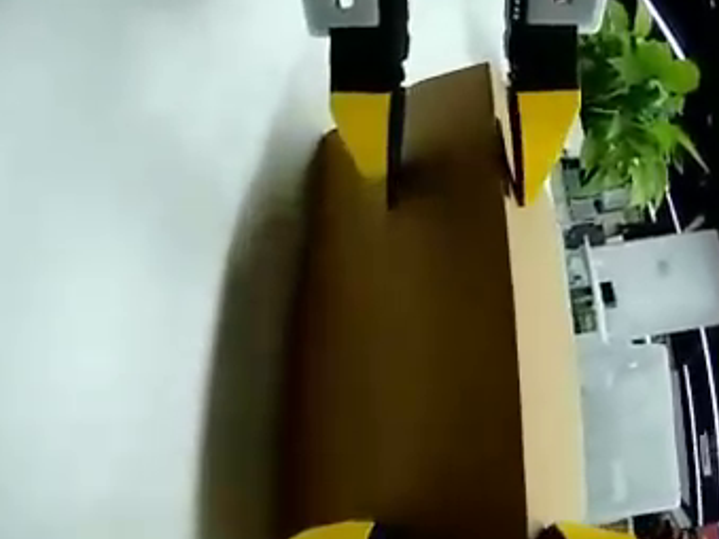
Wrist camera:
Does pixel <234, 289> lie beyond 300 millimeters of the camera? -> No
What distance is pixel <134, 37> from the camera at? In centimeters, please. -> Around 13.9 centimeters.
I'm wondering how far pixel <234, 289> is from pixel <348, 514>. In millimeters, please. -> That's roughly 90 millimeters.
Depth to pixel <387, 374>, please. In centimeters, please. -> 13.6 centimeters from the camera.
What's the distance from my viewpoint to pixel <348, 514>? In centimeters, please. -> Looks like 12.3 centimeters.
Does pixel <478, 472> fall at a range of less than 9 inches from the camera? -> Yes
